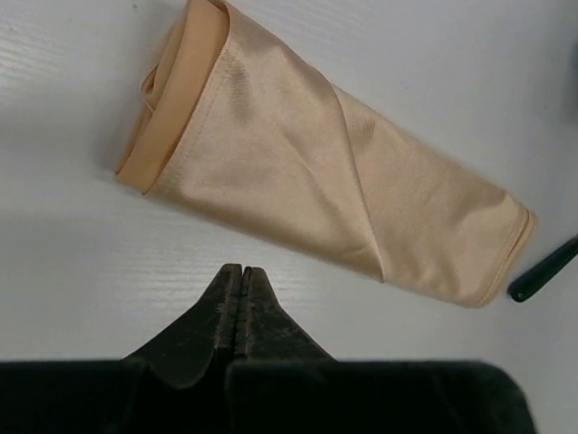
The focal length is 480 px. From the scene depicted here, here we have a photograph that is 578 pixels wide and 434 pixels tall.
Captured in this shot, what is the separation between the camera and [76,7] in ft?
0.64

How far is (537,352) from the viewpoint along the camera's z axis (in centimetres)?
40.4

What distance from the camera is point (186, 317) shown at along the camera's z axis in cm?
10.0

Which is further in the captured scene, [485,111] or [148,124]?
[485,111]

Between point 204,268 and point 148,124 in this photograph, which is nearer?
point 148,124

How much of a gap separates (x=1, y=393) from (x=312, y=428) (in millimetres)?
21

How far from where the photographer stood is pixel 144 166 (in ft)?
0.65

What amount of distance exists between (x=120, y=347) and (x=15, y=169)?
99 mm

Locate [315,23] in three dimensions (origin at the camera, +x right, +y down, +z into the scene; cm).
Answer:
(1.4, -9.9, 24.8)

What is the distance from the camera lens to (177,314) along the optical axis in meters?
0.24

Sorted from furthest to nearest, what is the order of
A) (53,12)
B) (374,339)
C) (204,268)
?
1. (374,339)
2. (204,268)
3. (53,12)

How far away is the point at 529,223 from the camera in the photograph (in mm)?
315

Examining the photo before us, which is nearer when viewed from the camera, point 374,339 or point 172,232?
point 172,232

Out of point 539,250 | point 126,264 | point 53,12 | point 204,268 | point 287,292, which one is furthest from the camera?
point 539,250

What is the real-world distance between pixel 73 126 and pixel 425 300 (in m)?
0.24

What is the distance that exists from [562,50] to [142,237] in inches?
12.27

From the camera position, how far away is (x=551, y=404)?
17.00 inches

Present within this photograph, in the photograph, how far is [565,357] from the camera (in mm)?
426

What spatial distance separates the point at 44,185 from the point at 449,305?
0.27 meters

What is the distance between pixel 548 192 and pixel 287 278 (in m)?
0.22

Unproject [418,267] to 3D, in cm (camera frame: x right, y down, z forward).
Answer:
(7.8, 3.0, 29.2)

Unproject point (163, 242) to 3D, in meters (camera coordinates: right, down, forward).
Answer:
(-0.062, 0.013, 0.233)

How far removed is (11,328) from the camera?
20.7cm
